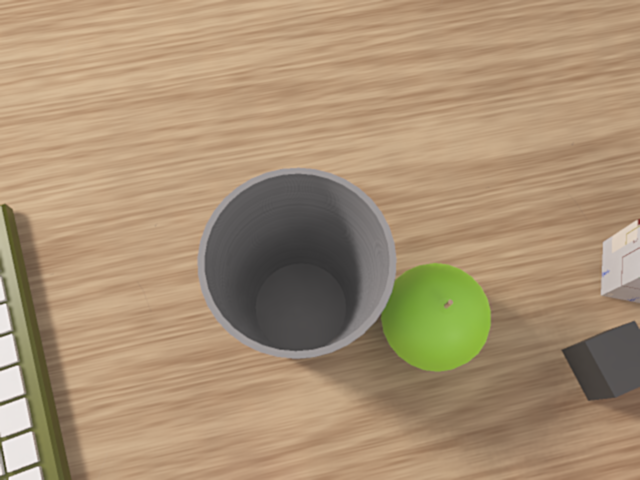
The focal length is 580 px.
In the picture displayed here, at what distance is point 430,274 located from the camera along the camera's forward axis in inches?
12.32

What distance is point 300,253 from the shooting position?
0.349m

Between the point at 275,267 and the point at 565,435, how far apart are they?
19.7 cm

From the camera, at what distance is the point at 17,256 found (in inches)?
13.94

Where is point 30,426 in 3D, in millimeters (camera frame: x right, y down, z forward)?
(-159, 103, 317)

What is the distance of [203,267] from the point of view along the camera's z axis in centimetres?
25.3

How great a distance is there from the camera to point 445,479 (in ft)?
1.074

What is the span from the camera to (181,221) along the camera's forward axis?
1.228ft

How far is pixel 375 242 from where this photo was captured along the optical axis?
27.4 centimetres

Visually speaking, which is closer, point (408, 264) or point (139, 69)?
point (408, 264)

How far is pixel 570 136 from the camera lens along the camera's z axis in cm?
39.9

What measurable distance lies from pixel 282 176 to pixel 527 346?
0.192 meters

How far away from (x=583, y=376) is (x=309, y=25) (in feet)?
0.988

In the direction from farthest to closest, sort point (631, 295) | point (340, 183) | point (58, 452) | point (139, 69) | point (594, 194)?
point (139, 69) → point (594, 194) → point (631, 295) → point (58, 452) → point (340, 183)

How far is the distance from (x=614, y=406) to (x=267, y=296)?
217 millimetres

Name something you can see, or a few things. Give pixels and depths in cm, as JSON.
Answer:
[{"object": "cup", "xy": [296, 263], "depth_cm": 36.2}]

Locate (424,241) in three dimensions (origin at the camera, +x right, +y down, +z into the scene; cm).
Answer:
(6.8, 0.1, 37.3)
